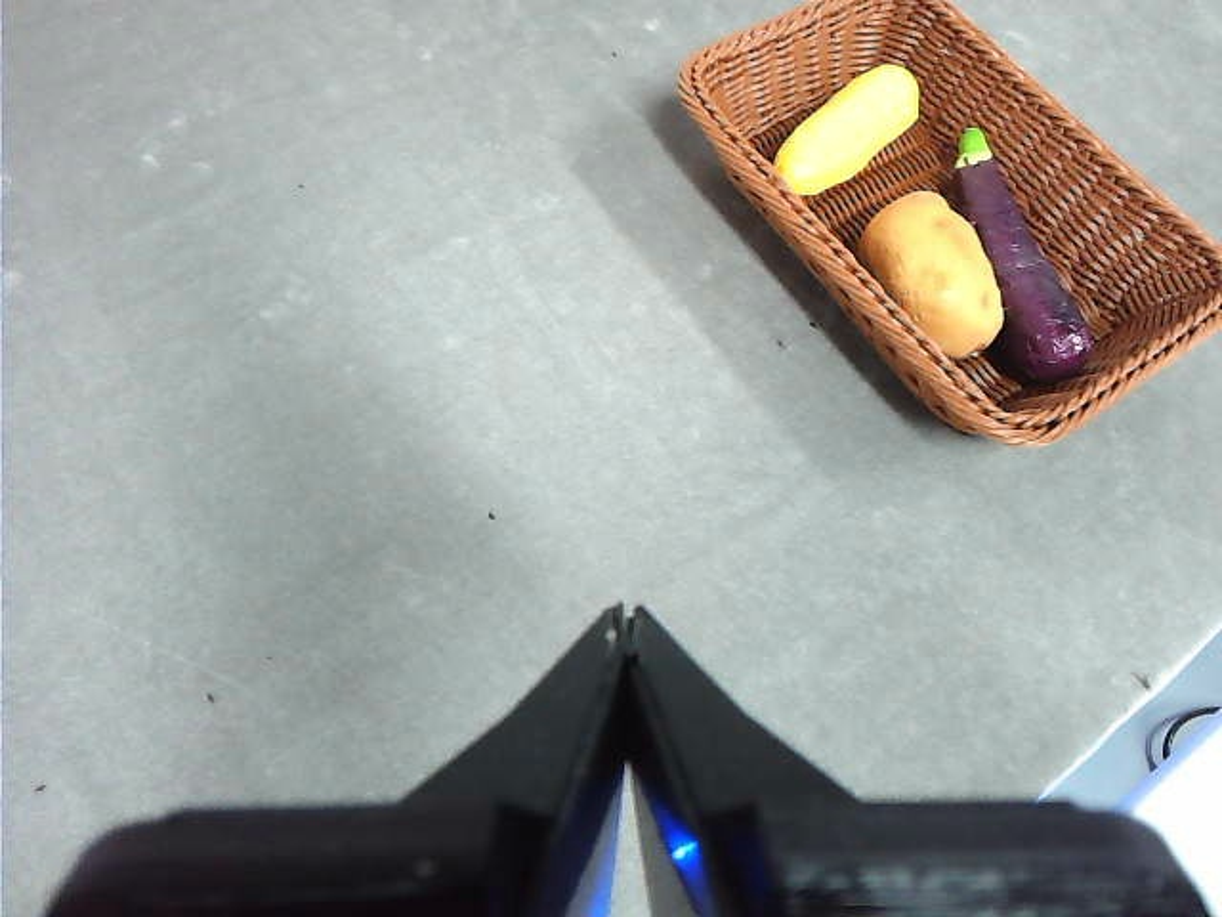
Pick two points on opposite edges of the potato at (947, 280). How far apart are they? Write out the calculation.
Real size ≈ 9.0 cm
Endpoints: (885, 208), (995, 335)
Apparent size = √((995 - 885)² + (335 - 208)²) = 168 px
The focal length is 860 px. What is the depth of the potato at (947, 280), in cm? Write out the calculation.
Depth = focal length × real size / apparent size = 860 × 9.0 / 168 = 46.1 cm
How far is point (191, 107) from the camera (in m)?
0.532
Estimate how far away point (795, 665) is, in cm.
41.1
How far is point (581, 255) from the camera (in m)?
0.508
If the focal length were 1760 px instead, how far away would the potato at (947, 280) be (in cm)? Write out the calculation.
Depth = focal length × real size / apparent size = 1760 × 9.0 / 168 = 94.3 cm
